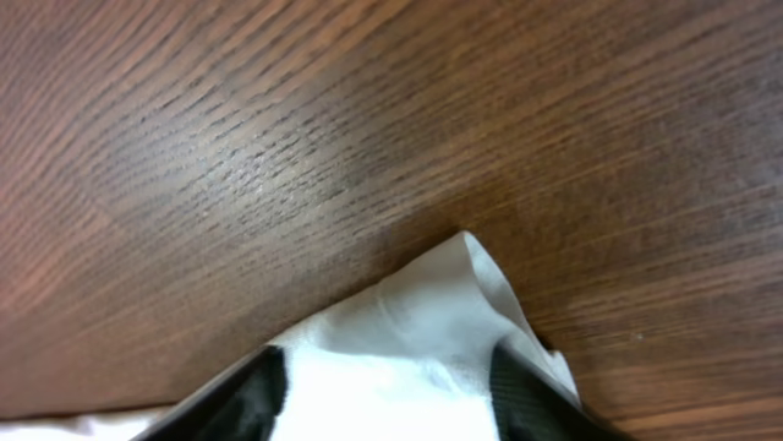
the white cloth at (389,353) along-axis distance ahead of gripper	0.012 meters
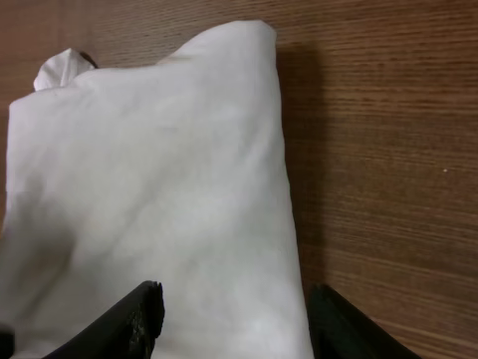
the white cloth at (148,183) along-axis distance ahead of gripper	0.116 meters
